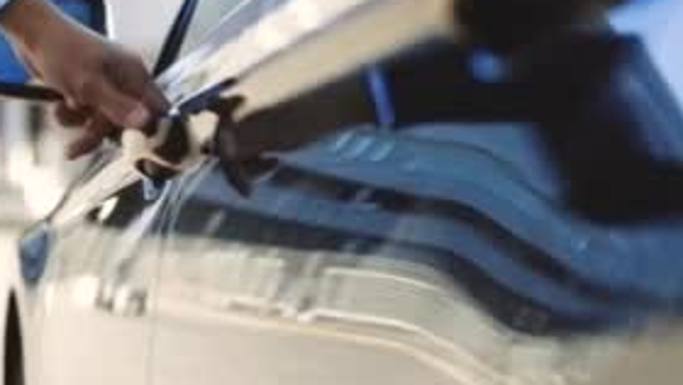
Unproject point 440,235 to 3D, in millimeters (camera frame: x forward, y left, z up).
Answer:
(1246, -64, -27)

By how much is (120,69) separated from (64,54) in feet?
0.25

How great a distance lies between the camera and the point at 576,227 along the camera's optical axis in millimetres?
1053

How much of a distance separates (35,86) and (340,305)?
4.46 feet

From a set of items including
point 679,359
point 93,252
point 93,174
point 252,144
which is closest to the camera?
point 679,359

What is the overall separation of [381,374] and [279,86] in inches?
17.2

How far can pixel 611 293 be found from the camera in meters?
0.99

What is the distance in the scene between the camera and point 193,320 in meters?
1.86

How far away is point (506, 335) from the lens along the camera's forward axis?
1.11m

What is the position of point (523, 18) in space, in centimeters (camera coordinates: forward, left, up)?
(108, -10, 10)

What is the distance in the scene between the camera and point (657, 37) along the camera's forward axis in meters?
0.99

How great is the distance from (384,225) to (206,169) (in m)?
0.66

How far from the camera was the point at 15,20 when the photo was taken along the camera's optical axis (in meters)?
1.88

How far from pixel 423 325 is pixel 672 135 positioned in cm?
32

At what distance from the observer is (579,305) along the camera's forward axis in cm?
103

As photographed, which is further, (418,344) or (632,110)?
(418,344)

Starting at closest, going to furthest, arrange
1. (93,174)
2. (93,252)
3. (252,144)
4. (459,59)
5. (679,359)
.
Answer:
(679,359) < (459,59) < (252,144) < (93,252) < (93,174)

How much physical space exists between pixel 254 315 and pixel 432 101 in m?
0.40

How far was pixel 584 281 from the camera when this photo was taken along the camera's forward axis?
1.03m

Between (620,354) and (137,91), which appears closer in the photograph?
(620,354)

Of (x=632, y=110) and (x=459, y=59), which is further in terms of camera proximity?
(x=459, y=59)

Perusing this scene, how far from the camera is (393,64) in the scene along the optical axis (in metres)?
1.33

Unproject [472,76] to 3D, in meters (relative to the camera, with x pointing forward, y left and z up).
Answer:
(1.20, -0.08, 0.07)
